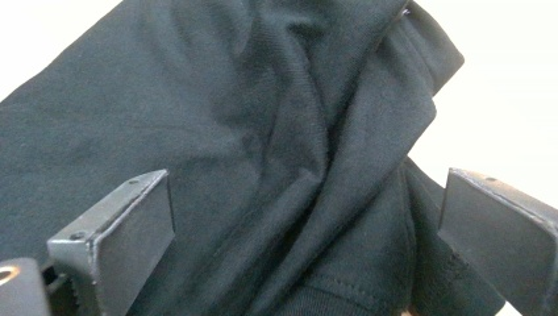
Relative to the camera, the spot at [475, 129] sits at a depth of 17.6 centimetres.
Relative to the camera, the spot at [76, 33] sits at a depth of 18.5 centimetres.
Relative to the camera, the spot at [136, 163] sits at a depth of 11.1 centimetres.
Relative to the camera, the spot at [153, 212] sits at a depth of 7.4 centimetres.
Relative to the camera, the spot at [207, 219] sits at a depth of 10.3 centimetres.
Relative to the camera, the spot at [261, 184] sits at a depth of 11.0 centimetres.
